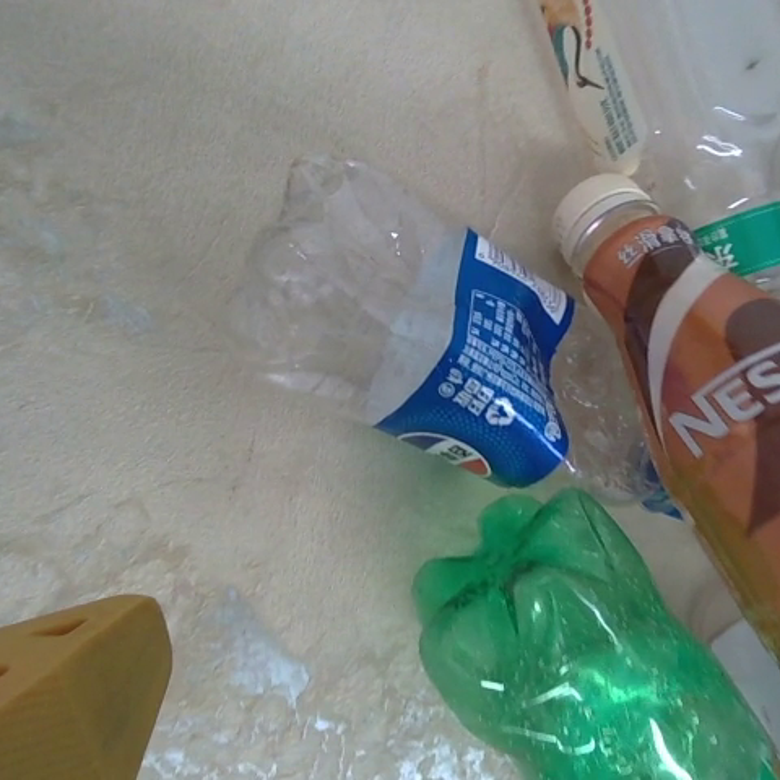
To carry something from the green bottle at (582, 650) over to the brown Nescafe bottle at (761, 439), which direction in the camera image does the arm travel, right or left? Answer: right
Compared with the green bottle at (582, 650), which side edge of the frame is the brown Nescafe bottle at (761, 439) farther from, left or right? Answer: left
